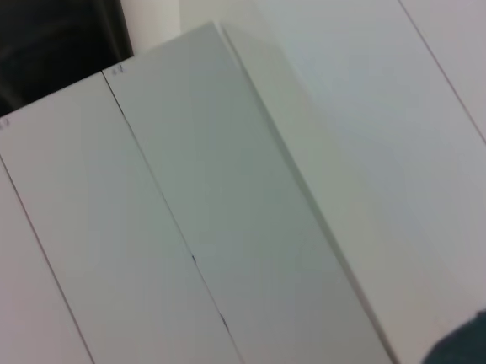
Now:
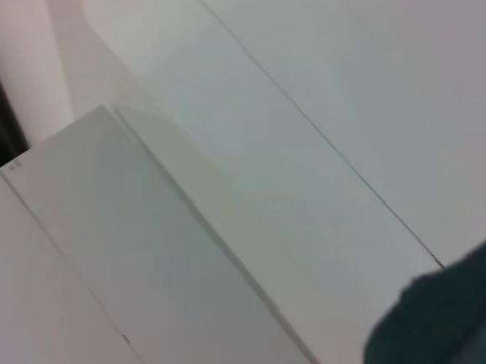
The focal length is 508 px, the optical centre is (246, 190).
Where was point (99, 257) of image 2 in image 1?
[182, 176]
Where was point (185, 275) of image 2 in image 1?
[261, 212]
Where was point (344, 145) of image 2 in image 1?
[481, 109]
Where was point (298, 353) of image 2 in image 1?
[359, 315]
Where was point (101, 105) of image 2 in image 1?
[211, 22]
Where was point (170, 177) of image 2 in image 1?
[265, 110]
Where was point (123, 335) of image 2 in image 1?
[191, 256]
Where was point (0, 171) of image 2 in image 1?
[103, 73]
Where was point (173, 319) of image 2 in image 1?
[240, 252]
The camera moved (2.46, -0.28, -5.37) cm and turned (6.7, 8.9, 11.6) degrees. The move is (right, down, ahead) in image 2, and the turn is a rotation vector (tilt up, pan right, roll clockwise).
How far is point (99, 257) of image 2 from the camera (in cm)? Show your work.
Match in image 1: (182, 176)
Lens distortion: small
With the camera's turn undone = (182, 176) rotated by (-6.7, -8.9, -11.6) degrees = (104, 258)
Disparity in x = 104 - 99 = 5 px, too small to triangulate
Estimated depth ≈ 143.0 cm
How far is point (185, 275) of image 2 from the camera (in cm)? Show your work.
Match in image 1: (261, 212)
Lens distortion: small
With the camera's turn undone = (261, 212) rotated by (-6.7, -8.9, -11.6) degrees = (192, 277)
Disparity in x = 192 - 185 = 7 px, too small to triangulate
Estimated depth ≈ 142.9 cm
